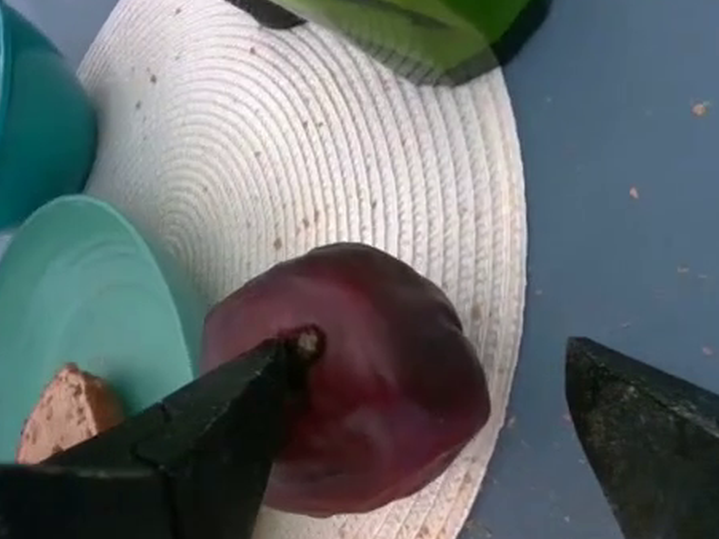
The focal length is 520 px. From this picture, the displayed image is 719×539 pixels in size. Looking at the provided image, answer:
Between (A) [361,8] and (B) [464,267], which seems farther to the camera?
(B) [464,267]

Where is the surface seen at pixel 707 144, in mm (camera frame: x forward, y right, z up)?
(124, 86, 31)

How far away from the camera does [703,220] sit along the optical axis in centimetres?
12.3

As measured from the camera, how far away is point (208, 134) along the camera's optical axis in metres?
0.251

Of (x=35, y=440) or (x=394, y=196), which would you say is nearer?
(x=394, y=196)

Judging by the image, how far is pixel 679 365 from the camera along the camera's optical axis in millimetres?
123

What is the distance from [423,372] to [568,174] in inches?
3.16

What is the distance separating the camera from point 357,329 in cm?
9.9

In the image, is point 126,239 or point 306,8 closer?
point 306,8

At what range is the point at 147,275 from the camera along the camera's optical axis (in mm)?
253

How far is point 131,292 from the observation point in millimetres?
264

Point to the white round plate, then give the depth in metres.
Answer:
(324, 169), 0.202 metres

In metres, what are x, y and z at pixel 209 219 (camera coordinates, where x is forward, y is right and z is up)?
(0.243, -0.070, 0.023)

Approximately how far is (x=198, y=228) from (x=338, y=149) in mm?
89

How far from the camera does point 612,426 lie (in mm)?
85

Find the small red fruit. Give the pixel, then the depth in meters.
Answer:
(357, 377), 0.098 meters

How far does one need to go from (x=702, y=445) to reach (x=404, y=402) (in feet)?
0.158

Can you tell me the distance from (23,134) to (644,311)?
29.0cm

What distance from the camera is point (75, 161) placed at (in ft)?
0.999
